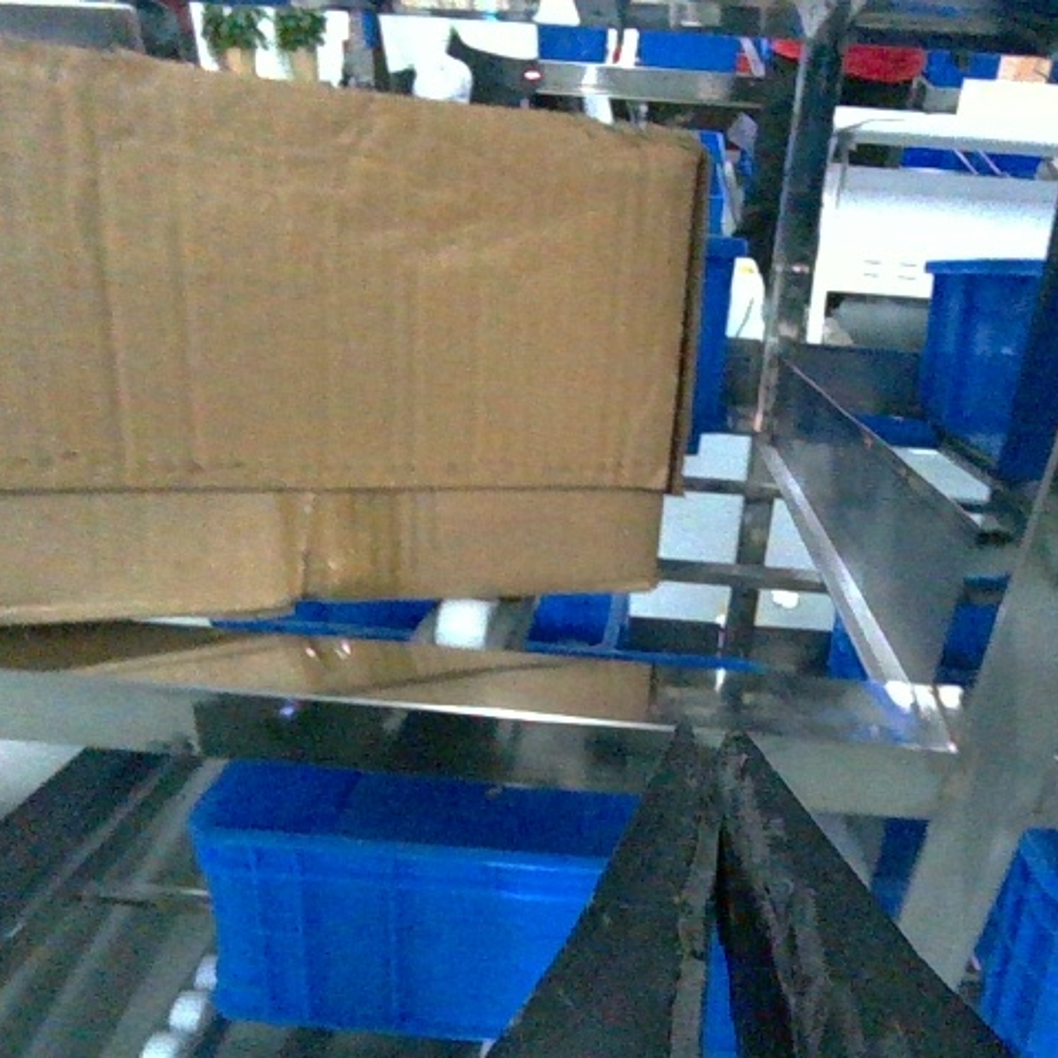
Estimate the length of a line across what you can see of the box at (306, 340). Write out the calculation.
Real size: about 18.9 cm
Opposite edges: (306, 87), (306, 594)
Apparent size = 594 - 87 = 507 px
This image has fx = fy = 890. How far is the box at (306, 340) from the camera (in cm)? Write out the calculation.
Depth = focal length * real size / apparent size = 890 * 18.9 / 507 = 33.2 cm
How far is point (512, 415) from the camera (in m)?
0.36
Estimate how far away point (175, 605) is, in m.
0.35
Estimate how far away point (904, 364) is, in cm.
98.1
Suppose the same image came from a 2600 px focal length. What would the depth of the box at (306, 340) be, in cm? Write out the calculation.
Depth = focal length * real size / apparent size = 2600 * 18.9 / 507 = 96.9 cm
